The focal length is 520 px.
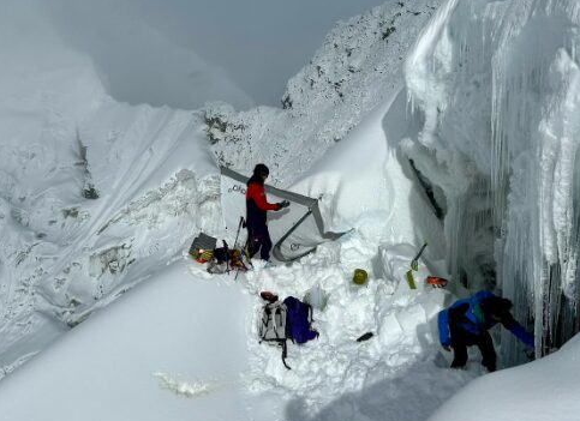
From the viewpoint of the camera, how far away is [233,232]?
30.1 ft

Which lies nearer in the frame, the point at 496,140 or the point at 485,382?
the point at 485,382

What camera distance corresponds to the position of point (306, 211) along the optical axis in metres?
8.05

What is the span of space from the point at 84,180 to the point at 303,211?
93.5 ft

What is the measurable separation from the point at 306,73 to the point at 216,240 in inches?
755

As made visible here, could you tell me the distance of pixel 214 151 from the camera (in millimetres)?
29218

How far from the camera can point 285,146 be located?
75.6ft

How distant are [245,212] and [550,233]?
16.7 feet

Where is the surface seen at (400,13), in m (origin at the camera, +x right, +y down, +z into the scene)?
(4.87, -8.70, 22.96)

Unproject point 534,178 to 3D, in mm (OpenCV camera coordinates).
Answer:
(2350, -314, 5101)

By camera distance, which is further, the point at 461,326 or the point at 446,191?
the point at 446,191

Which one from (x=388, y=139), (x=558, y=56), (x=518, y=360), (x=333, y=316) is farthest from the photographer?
(x=388, y=139)

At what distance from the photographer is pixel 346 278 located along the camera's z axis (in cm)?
747

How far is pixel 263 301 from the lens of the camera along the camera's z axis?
286 inches

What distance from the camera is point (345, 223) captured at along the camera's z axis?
26.9 feet

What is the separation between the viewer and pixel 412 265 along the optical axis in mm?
7030

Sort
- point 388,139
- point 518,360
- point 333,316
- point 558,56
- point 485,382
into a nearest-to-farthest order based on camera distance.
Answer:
point 485,382 < point 558,56 < point 518,360 < point 333,316 < point 388,139

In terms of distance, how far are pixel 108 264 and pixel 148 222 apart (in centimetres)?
297

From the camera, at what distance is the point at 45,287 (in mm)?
27678

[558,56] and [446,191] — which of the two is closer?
[558,56]

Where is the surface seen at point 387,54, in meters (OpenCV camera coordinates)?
(4.09, -6.58, 21.94)

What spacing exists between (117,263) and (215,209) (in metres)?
5.81

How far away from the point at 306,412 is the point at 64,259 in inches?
1023
